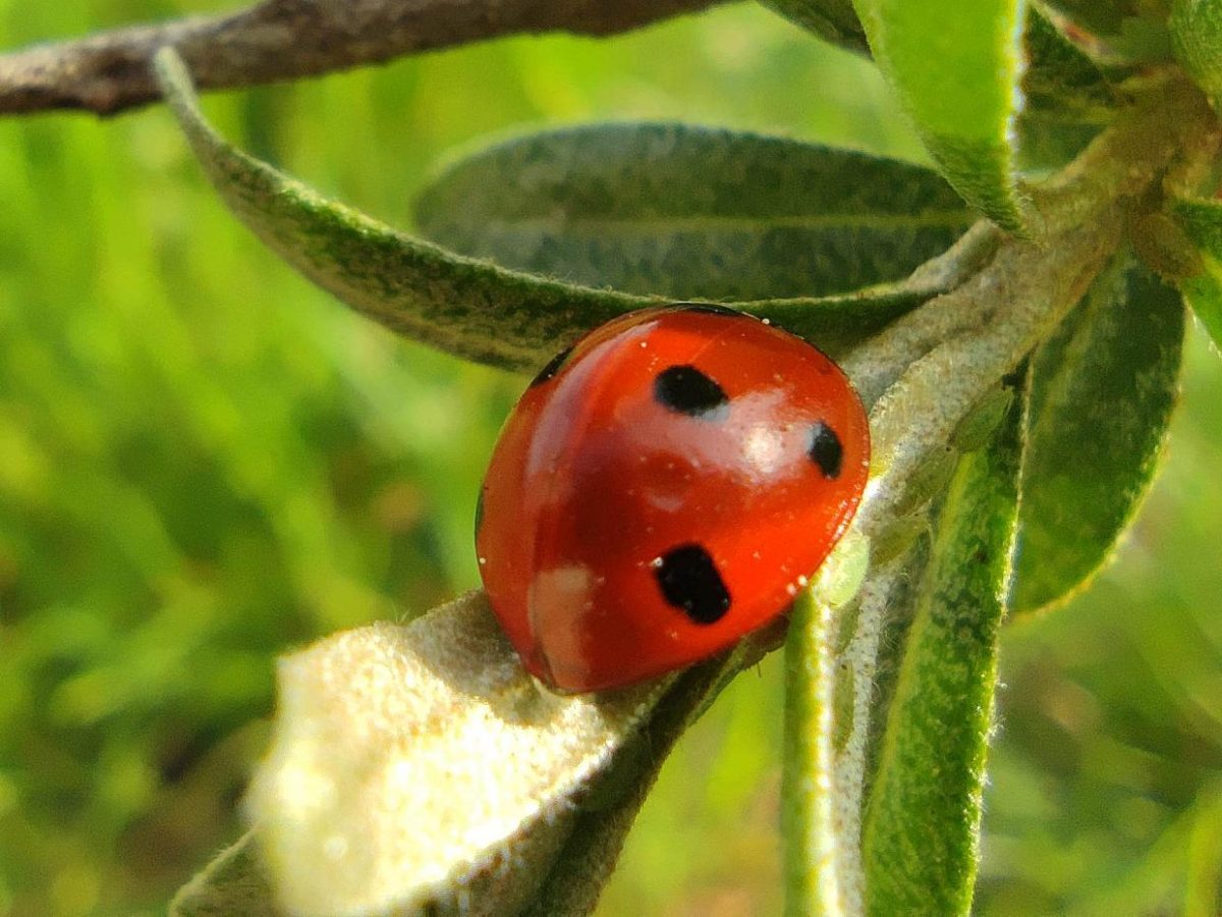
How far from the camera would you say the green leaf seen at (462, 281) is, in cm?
~2.9 centimetres.

